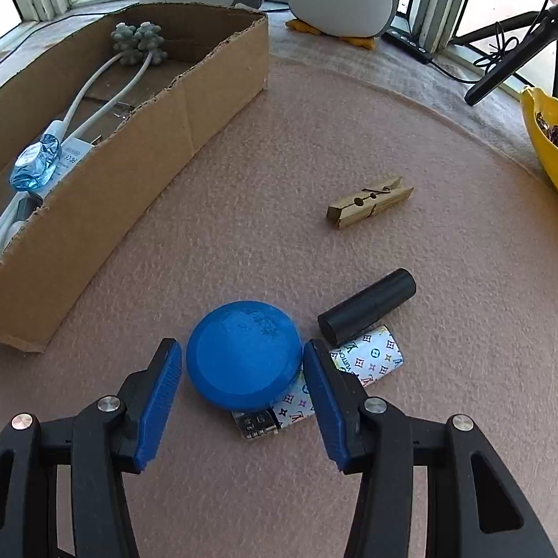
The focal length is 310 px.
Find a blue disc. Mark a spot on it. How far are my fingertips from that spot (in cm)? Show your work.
Where the fingertips would meet: pixel (244, 352), depth ≈ 12.9 cm
Blue disc: pixel (244, 348), depth ≈ 12.1 cm
Ahead = object depth - fingertip depth = 12.1 - 12.9 = -0.8 cm
Right of the fingertips ≈ 0.0 cm
Down from the fingertips ≈ -0.4 cm
Distance = √(ahead² + right² + down²) = √((-0.8)² + 0.0² + (-0.4)²) = 0.9 cm
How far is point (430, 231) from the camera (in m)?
0.16
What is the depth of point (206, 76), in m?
0.14
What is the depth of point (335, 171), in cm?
17.9
